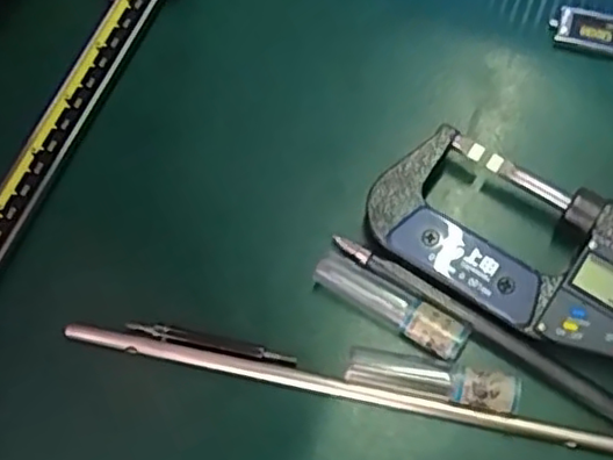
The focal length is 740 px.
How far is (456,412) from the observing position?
0.806ft

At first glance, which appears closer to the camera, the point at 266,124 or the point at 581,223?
the point at 581,223

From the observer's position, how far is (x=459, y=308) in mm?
256

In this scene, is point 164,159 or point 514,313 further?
point 164,159

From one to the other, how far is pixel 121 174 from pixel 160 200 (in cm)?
2.5

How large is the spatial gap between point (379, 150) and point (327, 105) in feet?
0.124

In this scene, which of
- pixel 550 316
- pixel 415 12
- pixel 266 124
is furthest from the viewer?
pixel 266 124

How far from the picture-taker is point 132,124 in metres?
0.410

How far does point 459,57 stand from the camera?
365mm

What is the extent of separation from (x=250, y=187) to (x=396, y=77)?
0.102 meters

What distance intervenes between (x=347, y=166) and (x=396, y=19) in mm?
82

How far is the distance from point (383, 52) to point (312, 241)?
0.357 feet

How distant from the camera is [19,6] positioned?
1.042 feet

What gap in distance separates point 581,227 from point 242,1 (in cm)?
22.7

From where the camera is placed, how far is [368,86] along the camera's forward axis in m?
0.394

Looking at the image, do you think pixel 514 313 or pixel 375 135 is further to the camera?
pixel 375 135

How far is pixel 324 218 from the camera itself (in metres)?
0.412

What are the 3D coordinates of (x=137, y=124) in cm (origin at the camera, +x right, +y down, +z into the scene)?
(-9.3, -5.8, 41.1)

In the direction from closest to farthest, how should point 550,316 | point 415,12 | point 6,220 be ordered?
point 550,316
point 6,220
point 415,12

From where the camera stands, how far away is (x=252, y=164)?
16.39 inches

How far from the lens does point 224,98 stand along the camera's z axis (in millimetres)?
412

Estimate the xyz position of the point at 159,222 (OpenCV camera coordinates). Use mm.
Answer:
(-82, -4, 413)

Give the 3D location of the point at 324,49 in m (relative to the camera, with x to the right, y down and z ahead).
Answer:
(0.010, -0.097, 0.396)
